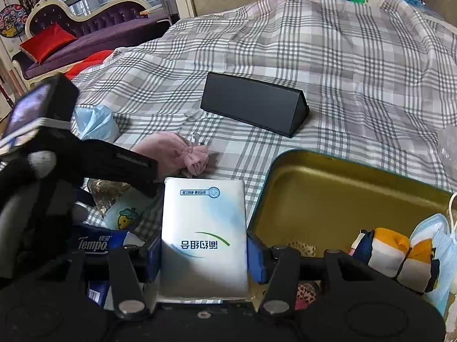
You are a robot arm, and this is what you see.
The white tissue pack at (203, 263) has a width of 4.3 centimeters.
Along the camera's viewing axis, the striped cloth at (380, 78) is 38.8 centimeters out.
